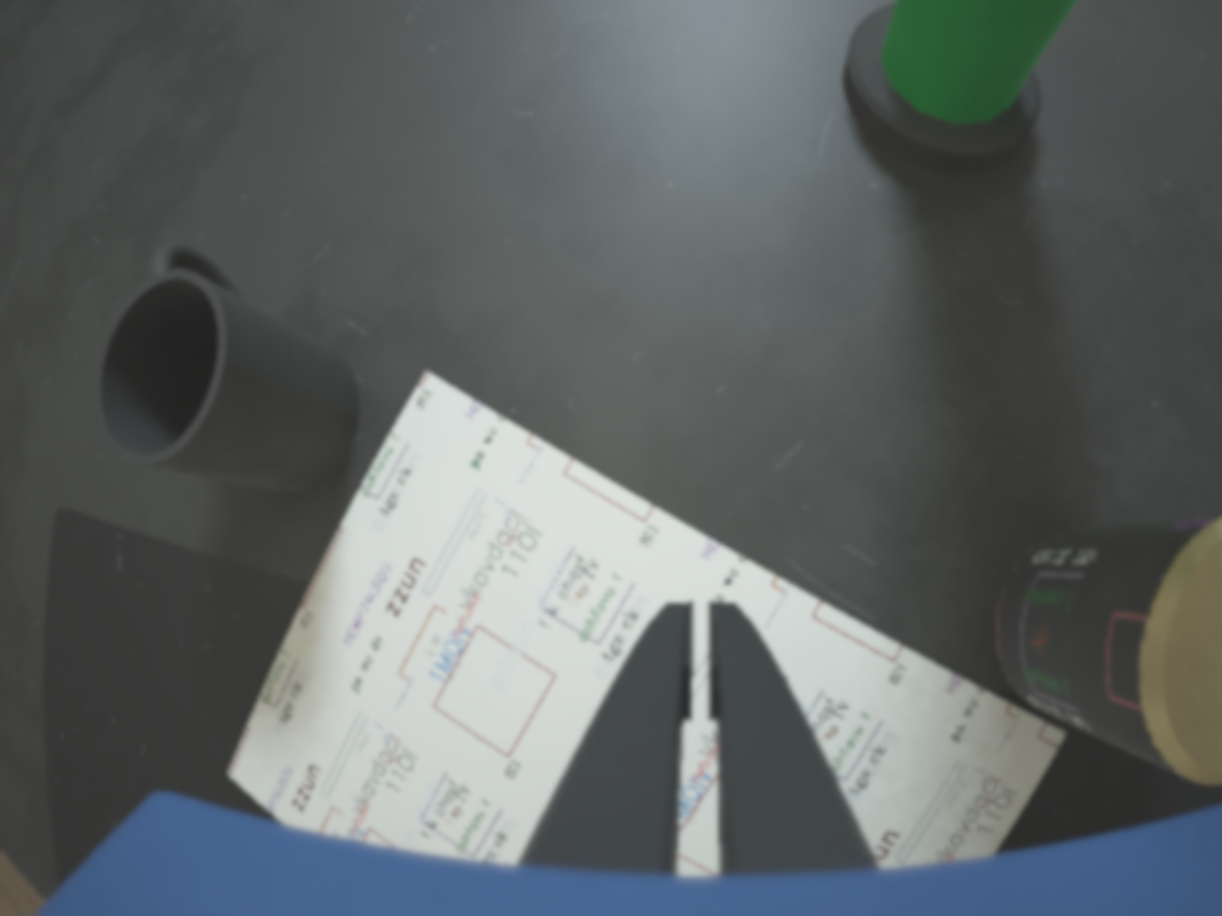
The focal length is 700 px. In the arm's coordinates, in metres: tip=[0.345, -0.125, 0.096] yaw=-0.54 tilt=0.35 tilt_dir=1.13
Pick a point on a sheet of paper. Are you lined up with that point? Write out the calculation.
Sheet of paper: pixel (530, 629)
Going straight down, the gripper lands at: (711, 594)
Error right in the image ≈ -0.068 m
Error up in the image ≈ -0.015 m
Image right, in the arm's axes = (cos(yaw), sin(yaw)) = (cos(-0.54), sin(-0.54)) = (0.858, -0.514)
Image up, in the arm's axes = (-sin(yaw), cos(yaw)) = (0.514, 0.858)
Move = error right × image right + error up × image up = -0.068 × (0.858, -0.514) + (-0.015) × (0.514, 0.858) = (-0.066, 0.022) m
Goal = tip + move = (0.345, -0.125) + (-0.066, 0.022) = (0.279, -0.103) m
Distance to move = √((-0.066)² + 0.022²) = 0.070 m
Lined up (within 0.02 m)? 0.070 ≥ 0.02, so no
